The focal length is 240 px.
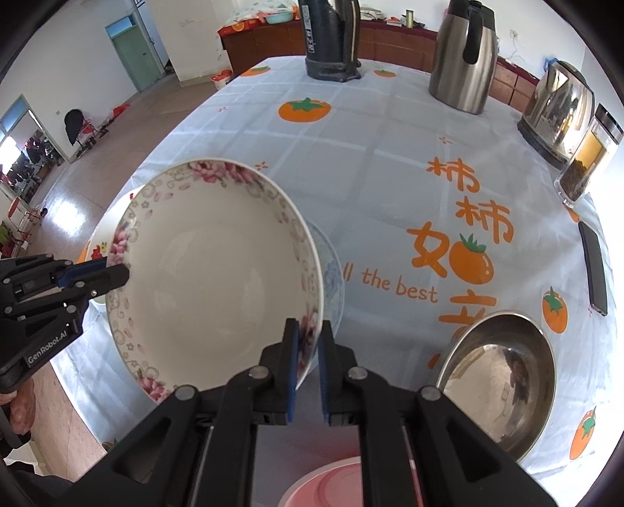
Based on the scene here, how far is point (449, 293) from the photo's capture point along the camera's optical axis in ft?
0.638

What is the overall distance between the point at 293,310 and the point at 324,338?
3.8cm

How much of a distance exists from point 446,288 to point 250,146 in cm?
31.7

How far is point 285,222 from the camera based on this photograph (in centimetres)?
13.0

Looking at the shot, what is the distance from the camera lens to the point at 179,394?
6.2cm

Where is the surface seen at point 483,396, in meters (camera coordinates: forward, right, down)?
(0.137, 0.150, 0.109)

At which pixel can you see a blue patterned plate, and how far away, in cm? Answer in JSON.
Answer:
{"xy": [332, 273], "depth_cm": 19.0}

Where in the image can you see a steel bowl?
(503, 374)

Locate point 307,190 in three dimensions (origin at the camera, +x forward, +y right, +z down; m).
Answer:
(0.264, 0.003, -0.088)

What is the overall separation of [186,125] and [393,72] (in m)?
0.500

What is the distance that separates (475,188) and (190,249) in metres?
0.326

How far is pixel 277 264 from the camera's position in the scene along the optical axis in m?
0.140

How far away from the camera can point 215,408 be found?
6.3cm

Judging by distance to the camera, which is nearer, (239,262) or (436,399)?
(436,399)

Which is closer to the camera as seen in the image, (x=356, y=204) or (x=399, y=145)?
(x=356, y=204)

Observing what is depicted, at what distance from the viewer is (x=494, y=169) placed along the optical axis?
0.253 metres

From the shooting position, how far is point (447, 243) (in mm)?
215

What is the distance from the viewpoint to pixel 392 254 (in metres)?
0.219

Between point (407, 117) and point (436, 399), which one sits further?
point (407, 117)
